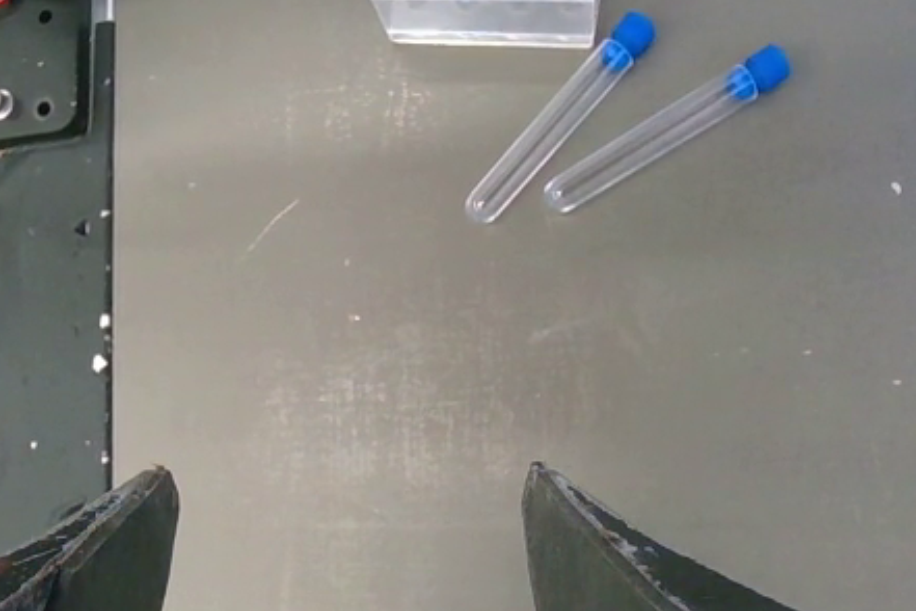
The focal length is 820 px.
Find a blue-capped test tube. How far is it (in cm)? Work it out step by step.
Position in the image: (630, 40)
Edge pixels: (473, 217), (647, 18)
Size in pixels = √((647 − 473)² + (217 − 18)²) = 264 px
Real size ≈ 8.8 cm
Distance from the camera = focal length × real size ÷ size in pixels = 820 × 8.8 ÷ 264 = 27.3 cm
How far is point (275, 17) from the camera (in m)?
0.322
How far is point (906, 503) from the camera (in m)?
0.254
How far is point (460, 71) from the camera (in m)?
0.301
